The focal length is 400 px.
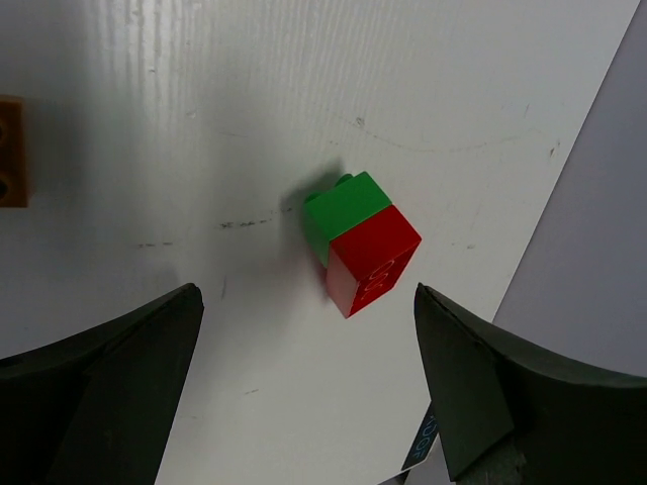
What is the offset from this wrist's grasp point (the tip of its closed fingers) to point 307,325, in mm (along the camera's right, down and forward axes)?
(-3, 27, 72)

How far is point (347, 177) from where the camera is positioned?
7.09 inches

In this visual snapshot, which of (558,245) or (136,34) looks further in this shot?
(558,245)

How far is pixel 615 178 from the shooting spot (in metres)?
0.248

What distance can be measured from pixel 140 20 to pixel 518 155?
0.702 ft

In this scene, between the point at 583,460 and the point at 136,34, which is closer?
the point at 583,460

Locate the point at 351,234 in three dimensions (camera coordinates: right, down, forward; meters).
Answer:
(0.011, -0.005, 0.155)

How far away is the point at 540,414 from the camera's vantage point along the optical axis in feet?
0.203

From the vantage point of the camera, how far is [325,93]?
0.160 meters

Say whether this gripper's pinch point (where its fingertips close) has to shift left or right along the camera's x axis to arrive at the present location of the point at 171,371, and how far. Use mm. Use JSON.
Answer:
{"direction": "left", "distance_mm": 40}

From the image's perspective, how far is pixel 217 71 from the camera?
5.40 inches

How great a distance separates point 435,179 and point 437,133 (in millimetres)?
26

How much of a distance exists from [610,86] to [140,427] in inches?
12.18

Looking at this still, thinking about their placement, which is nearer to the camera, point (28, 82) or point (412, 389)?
point (28, 82)

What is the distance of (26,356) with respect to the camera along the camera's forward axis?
0.263 ft

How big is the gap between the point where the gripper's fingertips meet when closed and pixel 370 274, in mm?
25

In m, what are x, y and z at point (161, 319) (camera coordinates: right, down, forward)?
(-0.047, 0.020, 0.113)

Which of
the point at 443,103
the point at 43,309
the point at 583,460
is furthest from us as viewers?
the point at 443,103

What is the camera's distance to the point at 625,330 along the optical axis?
25.0cm

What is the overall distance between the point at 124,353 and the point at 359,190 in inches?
4.09

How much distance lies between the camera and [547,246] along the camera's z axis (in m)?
0.288

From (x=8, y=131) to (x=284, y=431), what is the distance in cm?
22.3

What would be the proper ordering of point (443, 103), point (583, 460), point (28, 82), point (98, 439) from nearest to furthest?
point (583, 460)
point (98, 439)
point (28, 82)
point (443, 103)

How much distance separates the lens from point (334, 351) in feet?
0.800

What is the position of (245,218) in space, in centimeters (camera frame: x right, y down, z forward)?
(-3.4, -1.3, 17.0)

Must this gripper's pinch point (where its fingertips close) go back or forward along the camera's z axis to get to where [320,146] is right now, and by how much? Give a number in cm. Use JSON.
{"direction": "forward", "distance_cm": 2.2}

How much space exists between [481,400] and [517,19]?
0.189m
